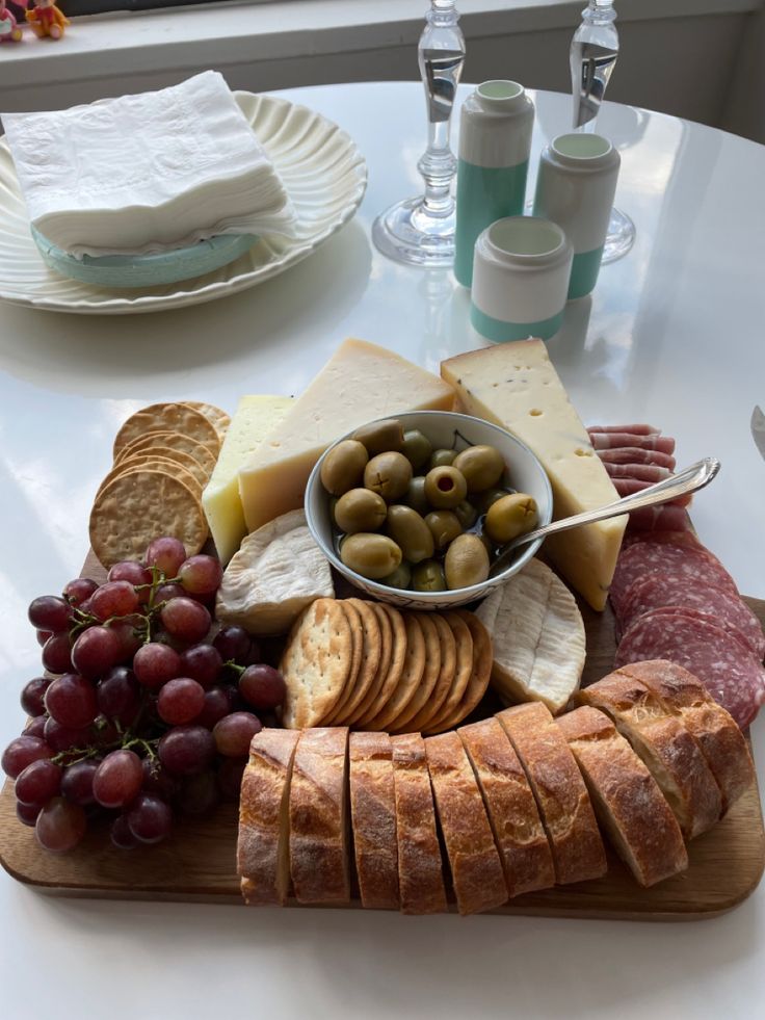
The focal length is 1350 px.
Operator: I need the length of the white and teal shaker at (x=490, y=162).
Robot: 12.3 cm
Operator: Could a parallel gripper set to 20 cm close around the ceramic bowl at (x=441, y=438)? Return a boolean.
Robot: true
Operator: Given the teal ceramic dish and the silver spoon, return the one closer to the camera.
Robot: the silver spoon
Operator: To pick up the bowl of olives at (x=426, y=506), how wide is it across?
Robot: 11.5 cm
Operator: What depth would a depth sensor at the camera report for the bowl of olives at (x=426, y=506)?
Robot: 64.6 cm
